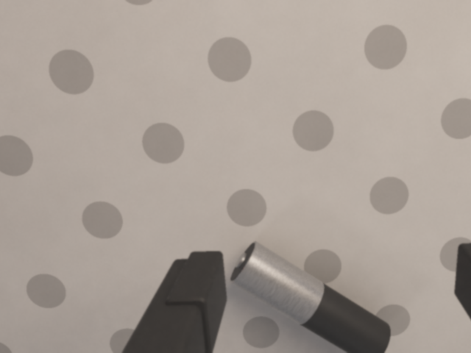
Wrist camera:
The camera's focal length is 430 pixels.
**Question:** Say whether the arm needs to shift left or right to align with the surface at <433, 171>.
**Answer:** right

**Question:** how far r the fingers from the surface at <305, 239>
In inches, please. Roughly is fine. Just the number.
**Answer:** 2

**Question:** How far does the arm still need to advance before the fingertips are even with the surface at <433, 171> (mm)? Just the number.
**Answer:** 56

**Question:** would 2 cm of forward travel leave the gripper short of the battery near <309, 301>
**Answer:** yep

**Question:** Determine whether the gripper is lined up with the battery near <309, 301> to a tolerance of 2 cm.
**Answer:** nope

